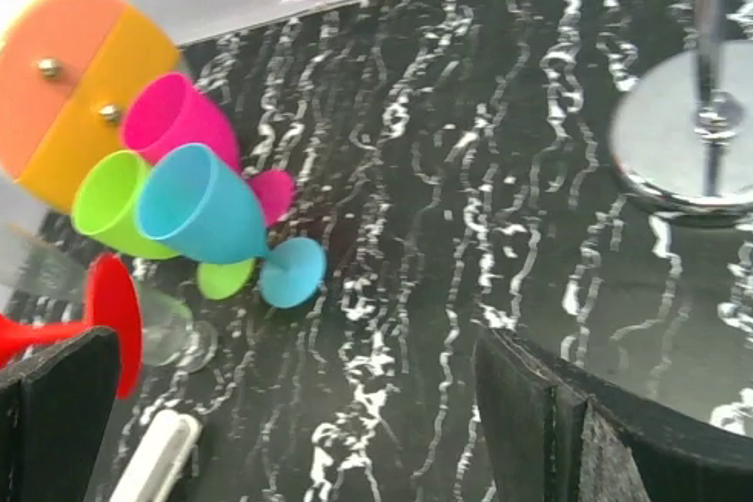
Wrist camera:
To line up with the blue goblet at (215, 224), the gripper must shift left.
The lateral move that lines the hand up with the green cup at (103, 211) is 0.19 m to the left.
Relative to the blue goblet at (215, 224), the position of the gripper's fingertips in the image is lower.
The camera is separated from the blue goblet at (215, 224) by 0.46 m.
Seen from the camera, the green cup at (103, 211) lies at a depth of 0.55 m.
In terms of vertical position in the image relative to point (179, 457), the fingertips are further up.
